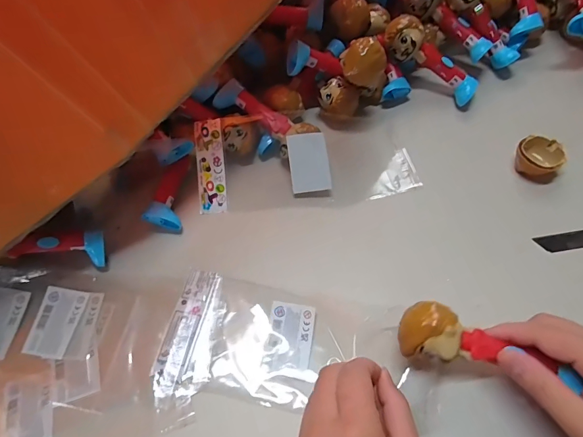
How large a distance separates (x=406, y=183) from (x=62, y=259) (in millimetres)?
364

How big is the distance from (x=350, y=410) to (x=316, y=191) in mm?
222

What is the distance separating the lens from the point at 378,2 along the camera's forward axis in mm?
462

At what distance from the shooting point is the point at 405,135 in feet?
1.392

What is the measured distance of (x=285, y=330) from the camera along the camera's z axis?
0.321m

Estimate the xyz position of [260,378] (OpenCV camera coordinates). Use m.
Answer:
(-0.026, 0.132, 0.304)

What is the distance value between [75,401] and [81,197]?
178mm

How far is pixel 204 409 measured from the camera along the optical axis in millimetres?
295

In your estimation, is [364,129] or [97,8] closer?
[97,8]

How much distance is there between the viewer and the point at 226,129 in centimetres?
38.6

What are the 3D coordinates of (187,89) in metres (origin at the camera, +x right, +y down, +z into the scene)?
(-0.085, -0.105, 0.299)

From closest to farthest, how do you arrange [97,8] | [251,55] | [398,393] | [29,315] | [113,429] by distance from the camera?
[97,8]
[398,393]
[113,429]
[29,315]
[251,55]

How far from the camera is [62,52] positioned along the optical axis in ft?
0.743

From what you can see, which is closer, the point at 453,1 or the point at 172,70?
the point at 172,70

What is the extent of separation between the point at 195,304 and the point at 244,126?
0.623 ft

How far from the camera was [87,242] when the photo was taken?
1.123 feet

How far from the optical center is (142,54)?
0.860ft

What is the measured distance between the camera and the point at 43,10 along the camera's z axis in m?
0.209

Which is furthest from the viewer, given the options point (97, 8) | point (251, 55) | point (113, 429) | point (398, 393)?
point (251, 55)

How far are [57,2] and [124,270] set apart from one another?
9.17 inches

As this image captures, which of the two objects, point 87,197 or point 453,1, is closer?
point 87,197

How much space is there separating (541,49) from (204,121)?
44.9 cm

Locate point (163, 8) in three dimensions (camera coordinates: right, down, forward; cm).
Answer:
(-8.8, -14.4, 25.3)
